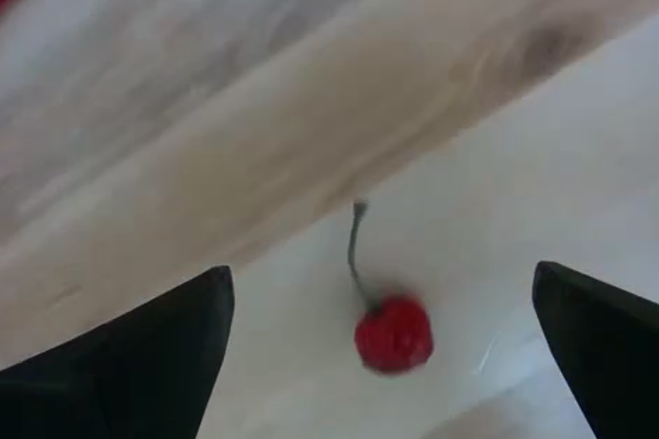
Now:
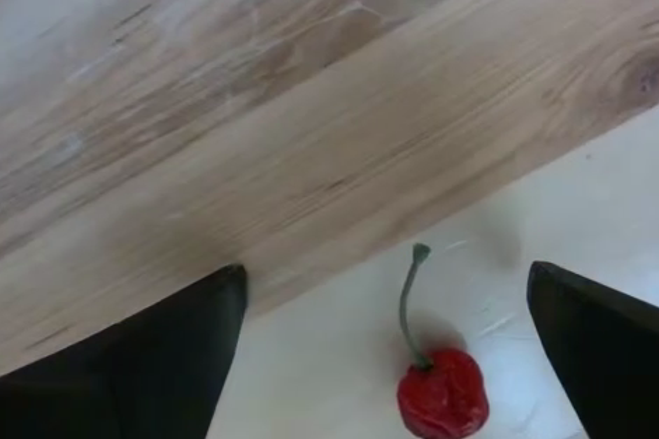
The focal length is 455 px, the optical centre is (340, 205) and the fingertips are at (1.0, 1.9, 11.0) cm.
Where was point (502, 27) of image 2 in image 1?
[413, 16]
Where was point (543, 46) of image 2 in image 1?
[449, 30]
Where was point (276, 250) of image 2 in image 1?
[243, 216]
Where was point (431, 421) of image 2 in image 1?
[384, 358]
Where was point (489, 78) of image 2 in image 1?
[406, 59]
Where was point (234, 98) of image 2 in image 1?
[197, 87]
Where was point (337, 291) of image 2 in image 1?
[296, 248]
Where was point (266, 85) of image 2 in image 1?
[223, 75]
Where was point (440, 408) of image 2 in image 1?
[389, 345]
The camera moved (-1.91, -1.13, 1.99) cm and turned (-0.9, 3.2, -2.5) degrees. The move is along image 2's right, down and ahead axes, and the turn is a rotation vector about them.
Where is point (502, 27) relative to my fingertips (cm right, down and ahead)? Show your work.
In image 1: (413, 16)
Lens distortion: small
With the camera's turn undone = (413, 16) rotated by (0.9, -3.2, 2.5) degrees = (396, 12)
Disparity in x = 396 - 502 = -106 px
Pixels from centre = 396 - 340 = 56 px
Depth = (focal length * move right - pixels from centre * move ahead) / disparity = (455 * (-1.91) - 56 * 1.99) / (-106) = (-869.05 - 111.44) / (-106) = -980.49 / (-106) = 9.2 cm
Right of the camera = (x - centre x) * depth / focal length = (502 - 340) * 9.2 / 455 = 3.3 cm
Down from the camera = (y - centre y) * depth / focal length = (27 - 205) * 9.2 / 455 = -3.6 cm
From the fingertips = (right, down, depth) - fingertips = (3.3, -3.6, 9.2) - (1.0, 1.9, 11.0) = (2.3, -5.5, -1.8) cm
Between the fingers? no
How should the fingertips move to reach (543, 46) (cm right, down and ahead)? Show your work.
In image 1: (449, 30)
Lens distortion: small
With the camera's turn undone = (449, 30) rotated by (0.9, -3.2, 2.5) degrees = (431, 28)
Disparity in x = 431 - 543 = -112 px
Pixels from centre = 431 - 340 = 91 px
Depth = (focal length * move right - pixels from centre * move ahead) / disparity = (455 * (-1.91) - 91 * 1.99) / (-112) = (-869.05 - 181.09) / (-112) = -1050.14 / (-112) = 9.4 cm
Right of the camera = (x - centre x) * depth / focal length = (543 - 340) * 9.4 / 455 = 4.2 cm
Down from the camera = (y - centre y) * depth / focal length = (46 - 205) * 9.4 / 455 = -3.3 cm
From the fingertips = (right, down, depth) - fingertips = (4.2, -3.3, 9.4) - (1.0, 1.9, 11.0) = (3.2, -5.2, -1.6) cm
Between the fingers? no
